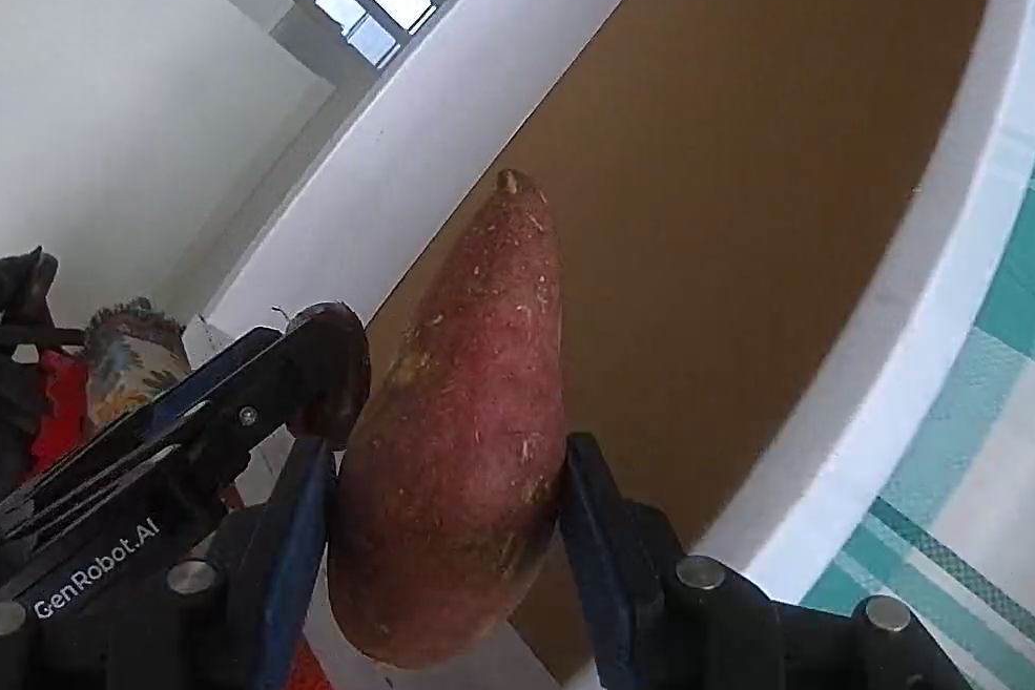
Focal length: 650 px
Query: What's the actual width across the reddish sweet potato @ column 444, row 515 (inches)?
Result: That'd be about 1.3 in.
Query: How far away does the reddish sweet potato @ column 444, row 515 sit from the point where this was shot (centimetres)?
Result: The camera is 9.1 cm from the reddish sweet potato @ column 444, row 515.
